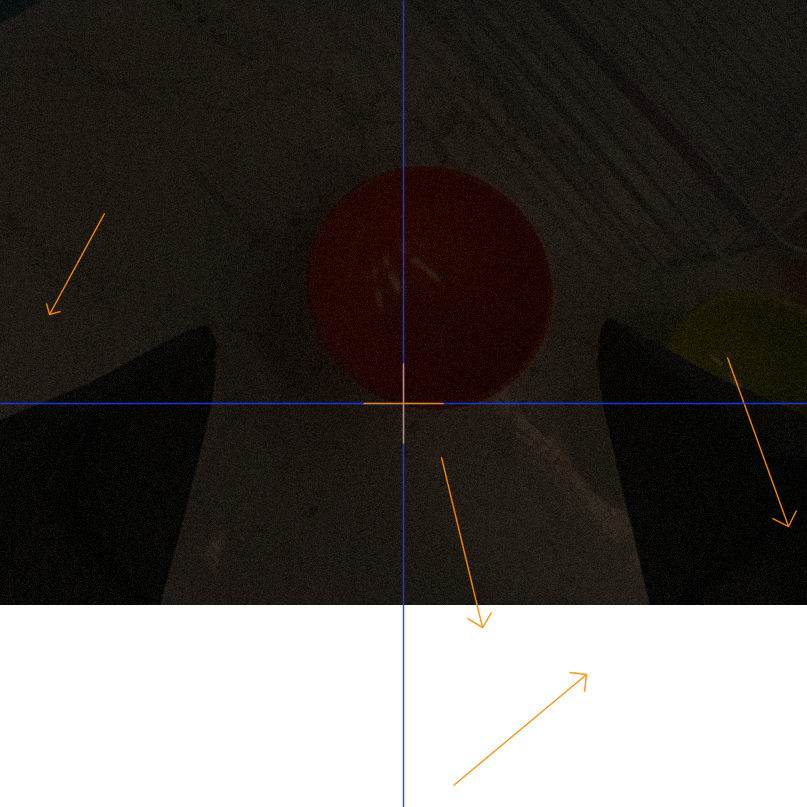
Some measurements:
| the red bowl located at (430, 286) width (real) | 11.2 cm |
